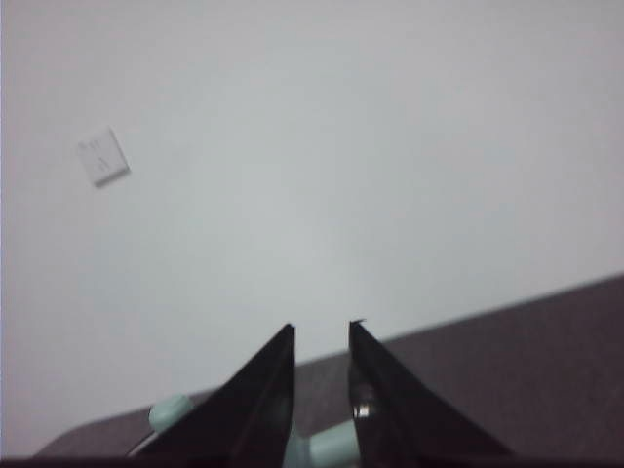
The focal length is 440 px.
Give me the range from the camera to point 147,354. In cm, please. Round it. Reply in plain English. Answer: In camera coordinates, point 147,354 has a depth of 92 cm.
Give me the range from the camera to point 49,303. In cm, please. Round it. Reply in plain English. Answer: In camera coordinates, point 49,303 has a depth of 94 cm.
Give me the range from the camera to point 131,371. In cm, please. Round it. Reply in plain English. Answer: In camera coordinates, point 131,371 has a depth of 93 cm.
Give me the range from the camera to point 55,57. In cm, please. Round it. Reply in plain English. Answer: In camera coordinates, point 55,57 has a depth of 84 cm.
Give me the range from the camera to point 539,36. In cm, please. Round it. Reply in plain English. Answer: In camera coordinates, point 539,36 has a depth of 64 cm.
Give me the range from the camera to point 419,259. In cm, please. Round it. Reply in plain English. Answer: In camera coordinates, point 419,259 has a depth of 75 cm.
